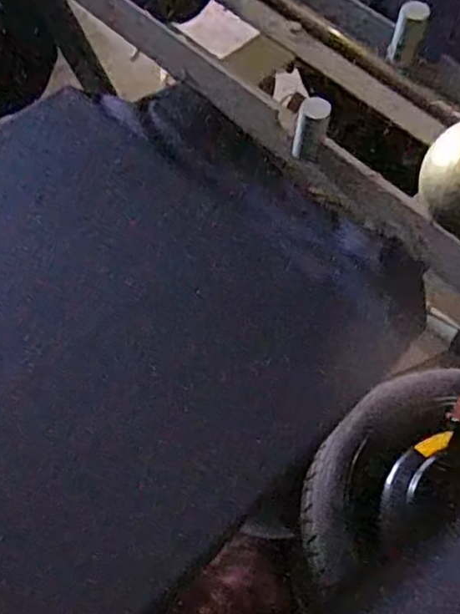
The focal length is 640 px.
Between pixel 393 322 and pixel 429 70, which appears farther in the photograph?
pixel 429 70

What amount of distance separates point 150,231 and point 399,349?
251 mm

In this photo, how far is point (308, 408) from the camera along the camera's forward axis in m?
0.567

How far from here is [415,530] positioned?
19.22 inches

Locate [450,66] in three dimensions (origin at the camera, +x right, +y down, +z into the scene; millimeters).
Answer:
(209, -226, 644)

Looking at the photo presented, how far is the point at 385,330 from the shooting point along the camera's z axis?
563 millimetres

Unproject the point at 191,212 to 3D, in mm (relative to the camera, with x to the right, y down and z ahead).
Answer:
(-37, -87, 618)

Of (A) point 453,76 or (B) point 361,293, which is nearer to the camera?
(B) point 361,293

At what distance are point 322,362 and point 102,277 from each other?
21.5cm

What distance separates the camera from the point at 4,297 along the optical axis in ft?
1.827

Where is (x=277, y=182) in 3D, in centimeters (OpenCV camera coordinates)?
(4.4, -11.3, 61.2)

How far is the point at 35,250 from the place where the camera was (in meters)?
0.585

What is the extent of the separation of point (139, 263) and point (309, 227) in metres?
0.159

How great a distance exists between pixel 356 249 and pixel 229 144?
0.539ft

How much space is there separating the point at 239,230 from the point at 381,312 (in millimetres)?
151

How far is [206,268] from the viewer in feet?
1.985

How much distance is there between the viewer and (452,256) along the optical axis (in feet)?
1.795

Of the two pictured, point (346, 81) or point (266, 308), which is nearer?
point (266, 308)

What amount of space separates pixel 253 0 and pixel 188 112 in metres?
0.173

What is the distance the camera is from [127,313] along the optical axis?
0.590 meters

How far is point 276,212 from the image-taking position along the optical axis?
602 mm
